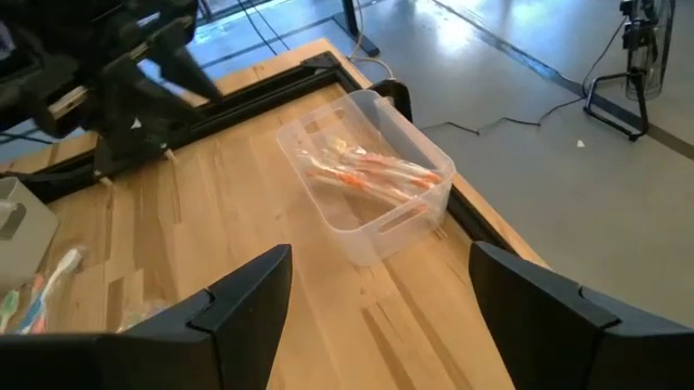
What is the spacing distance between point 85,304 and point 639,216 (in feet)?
5.314

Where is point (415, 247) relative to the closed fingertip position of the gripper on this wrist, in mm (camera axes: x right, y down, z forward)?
(58, 39, 277)

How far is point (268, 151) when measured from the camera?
1.786ft

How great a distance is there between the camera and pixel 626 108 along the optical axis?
1606 mm

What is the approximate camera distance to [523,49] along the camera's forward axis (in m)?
2.131

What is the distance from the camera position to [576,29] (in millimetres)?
2159

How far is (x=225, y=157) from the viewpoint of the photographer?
552mm

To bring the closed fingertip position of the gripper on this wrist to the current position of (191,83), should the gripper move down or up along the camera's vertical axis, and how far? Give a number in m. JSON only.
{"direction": "up", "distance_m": 0.124}

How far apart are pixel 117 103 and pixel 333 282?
0.853 ft

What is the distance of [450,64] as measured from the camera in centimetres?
216.4

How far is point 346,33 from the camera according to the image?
267.7cm

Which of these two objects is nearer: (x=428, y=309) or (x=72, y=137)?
(x=428, y=309)

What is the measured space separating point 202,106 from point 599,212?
1.403 meters

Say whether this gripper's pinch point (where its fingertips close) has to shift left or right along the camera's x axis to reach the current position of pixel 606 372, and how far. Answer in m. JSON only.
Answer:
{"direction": "right", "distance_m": 0.031}

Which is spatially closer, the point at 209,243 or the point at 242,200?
the point at 209,243

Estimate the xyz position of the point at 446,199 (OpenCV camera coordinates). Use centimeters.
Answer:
(9.8, 0.5, 37.1)

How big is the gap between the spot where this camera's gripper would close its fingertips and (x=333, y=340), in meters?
0.259

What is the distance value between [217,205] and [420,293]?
0.301m

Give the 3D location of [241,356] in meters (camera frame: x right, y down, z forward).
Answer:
(-0.022, 0.032, 0.068)

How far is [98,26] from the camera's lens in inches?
10.92

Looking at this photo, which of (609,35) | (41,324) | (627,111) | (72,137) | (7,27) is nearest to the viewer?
(7,27)

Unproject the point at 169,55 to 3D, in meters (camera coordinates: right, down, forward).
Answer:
(-0.169, -0.128, 0.320)

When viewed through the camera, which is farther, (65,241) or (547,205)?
(547,205)

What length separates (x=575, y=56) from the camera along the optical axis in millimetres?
1980

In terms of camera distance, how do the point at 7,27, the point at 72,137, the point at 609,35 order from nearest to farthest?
the point at 7,27 → the point at 72,137 → the point at 609,35

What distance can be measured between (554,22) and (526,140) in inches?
46.93

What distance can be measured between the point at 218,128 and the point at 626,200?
4.834 ft
